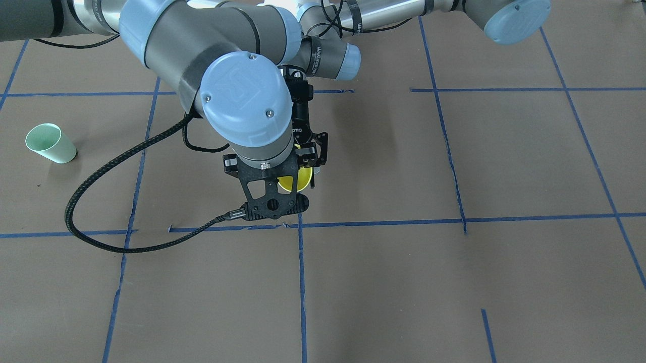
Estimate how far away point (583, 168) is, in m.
0.932
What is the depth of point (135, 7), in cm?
32.5
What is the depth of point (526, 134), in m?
0.971
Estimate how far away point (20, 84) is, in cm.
96.5
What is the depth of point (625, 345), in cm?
75.5
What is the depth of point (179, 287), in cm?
76.5
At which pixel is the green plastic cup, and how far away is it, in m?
(47, 139), 0.855 m
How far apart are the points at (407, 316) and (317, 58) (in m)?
0.575
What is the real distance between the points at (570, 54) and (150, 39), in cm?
126.8
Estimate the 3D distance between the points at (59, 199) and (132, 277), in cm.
28.0
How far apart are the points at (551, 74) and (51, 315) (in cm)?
145.2
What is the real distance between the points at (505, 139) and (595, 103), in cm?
32.5
